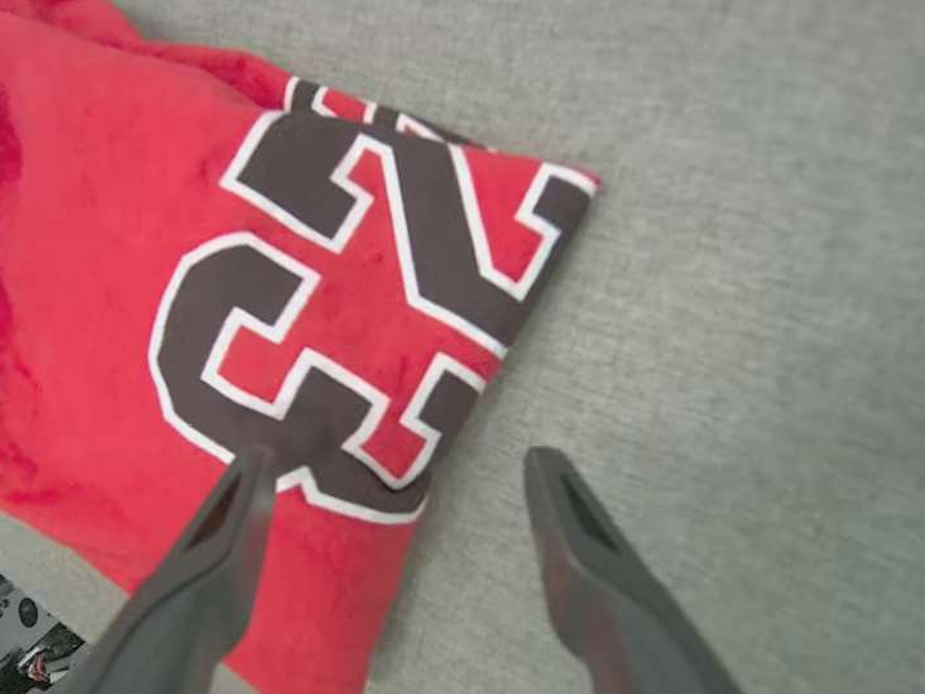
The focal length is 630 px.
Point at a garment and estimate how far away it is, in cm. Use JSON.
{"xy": [158, 260], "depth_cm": 14.5}
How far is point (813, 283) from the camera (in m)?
0.121
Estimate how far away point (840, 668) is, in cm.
12.3
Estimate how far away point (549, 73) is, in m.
0.141
